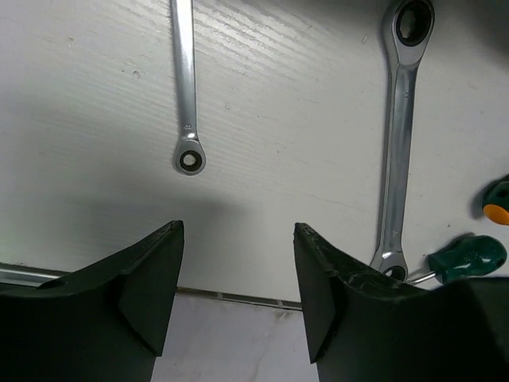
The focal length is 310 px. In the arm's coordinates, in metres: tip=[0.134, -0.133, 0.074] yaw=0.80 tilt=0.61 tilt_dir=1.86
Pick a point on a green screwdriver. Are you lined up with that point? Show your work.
Green screwdriver: pixel (472, 255)
Going straight down, the gripper lands at: (210, 186)
Error right in the picture ≈ 0.222 m
Error up in the picture ≈ -0.078 m
Picture right, in the arm's axes = (cos(yaw), sin(yaw)) = (cos(0.80), sin(0.80)) = (0.697, 0.717)
Picture up, in the arm's axes = (-sin(yaw), cos(yaw)) = (-0.717, 0.697)
Move = error right · picture right + error up · picture up = 0.222 · (0.697, 0.717) + (-0.078) · (-0.717, 0.697) = (0.211, 0.105) m
Target = tip + move = (0.134, -0.133) + (0.211, 0.105) = (0.345, -0.028) m
Length of the move = √(0.211² + 0.105²) = 0.236 m
Lined up (within 0.02 m)? 0.236 ≥ 0.02, so no
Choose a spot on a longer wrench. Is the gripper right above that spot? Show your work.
Longer wrench: pixel (409, 20)
Going straight down, the gripper lands at: (210, 186)
Error right in the picture ≈ 0.129 m
Error up in the picture ≈ 0.101 m
Picture right, in the arm's axes = (cos(yaw), sin(yaw)) = (cos(0.80), sin(0.80)) = (0.697, 0.717)
Picture up, in the arm's axes = (-sin(yaw), cos(yaw)) = (-0.717, 0.697)
Move = error right · picture right + error up · picture up = 0.129 · (0.697, 0.717) + 0.101 · (-0.717, 0.697) = (0.017, 0.163) m
Target = tip + move = (0.134, -0.133) + (0.017, 0.163) = (0.151, 0.030) m
Length of the move = √(0.017² + 0.163²) = 0.164 m
Lined up (within 0.02 m)? 0.164 ≥ 0.02, so no
